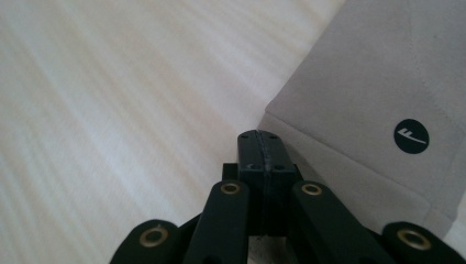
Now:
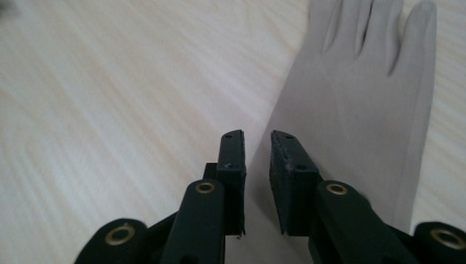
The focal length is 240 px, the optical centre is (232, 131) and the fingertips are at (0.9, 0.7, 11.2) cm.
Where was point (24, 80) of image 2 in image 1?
out of view
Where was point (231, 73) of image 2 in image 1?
[239, 45]
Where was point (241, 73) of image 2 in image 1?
[251, 44]
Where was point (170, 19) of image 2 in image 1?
out of view
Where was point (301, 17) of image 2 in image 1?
out of view
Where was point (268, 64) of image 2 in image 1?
[285, 32]
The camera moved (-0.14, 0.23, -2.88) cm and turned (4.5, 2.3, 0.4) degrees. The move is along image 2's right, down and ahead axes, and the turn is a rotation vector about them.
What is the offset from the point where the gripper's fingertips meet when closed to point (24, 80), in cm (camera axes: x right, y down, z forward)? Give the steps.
Match in image 1: out of view, so can't triangulate
Depth by eye ≈ 17.5 cm
Right of the camera ≈ -15.3 cm
Down from the camera ≈ -3.8 cm
Offset = (right, down, depth) - fingertips = (-15.3, -3.8, 17.5) - (0.9, 0.7, 11.2) = (-16.2, -4.5, 6.3) cm
If I closed now, would that point be between the fingertips? no
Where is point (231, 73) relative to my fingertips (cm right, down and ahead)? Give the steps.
Match in image 1: (239, 45)
Lens distortion: small
Without the rotation = (239, 45) rotated by (-4.5, -2.3, -0.4) degrees = (229, 66)
Parallax in y = 66 - 73 = -7 px, too small to triangulate
Depth by eye ≈ 16.9 cm
Right of the camera = (x - centre x) × depth / focal length = (231 - 232) × 16.9 / 240 = -0.1 cm
Down from the camera = (y - centre y) × depth / focal length = (73 - 131) × 16.9 / 240 = -4.1 cm
Offset = (right, down, depth) - fingertips = (-0.1, -4.1, 16.9) - (0.9, 0.7, 11.2) = (-1.0, -4.8, 5.7) cm
If I closed now, would that point be between the fingertips? no
